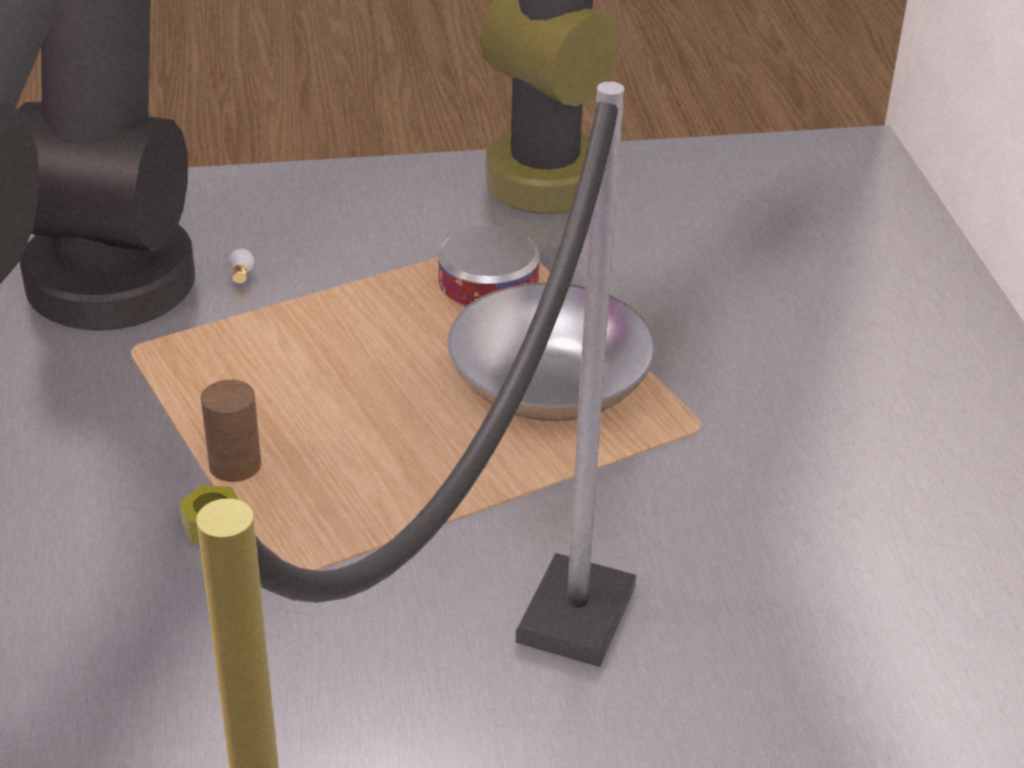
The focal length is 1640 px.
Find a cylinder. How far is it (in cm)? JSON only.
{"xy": [231, 430], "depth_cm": 116.4}
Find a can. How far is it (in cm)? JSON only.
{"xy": [485, 262], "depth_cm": 136.4}
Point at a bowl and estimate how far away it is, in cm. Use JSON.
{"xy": [557, 375], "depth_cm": 129.6}
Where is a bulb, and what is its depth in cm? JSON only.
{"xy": [240, 264], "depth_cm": 139.1}
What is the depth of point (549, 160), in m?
1.483
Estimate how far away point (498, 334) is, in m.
1.315
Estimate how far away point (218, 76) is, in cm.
363.7
